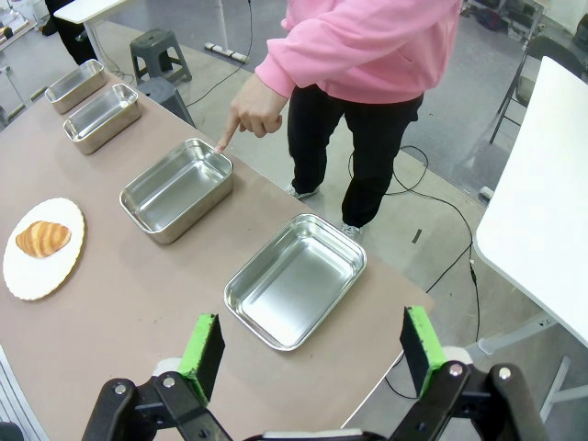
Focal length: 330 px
<question>How far into the scene is point x=450, y=303, counting from the camera (m)?</question>
<answer>1.36 meters</answer>
<question>Between point x=83, y=132 and point x=184, y=30, what's closest to the camera?</question>
<answer>point x=83, y=132</answer>
<question>From this vantage point, how far off is point x=333, y=193 (m)?</question>
<answer>1.69 meters</answer>
<question>how far between point x=272, y=78 and point x=333, y=193
In m, please.</question>
<answer>1.23 meters</answer>
<question>Point x=450, y=303 to point x=83, y=132, how far (m)?</question>
<answer>1.52 meters</answer>
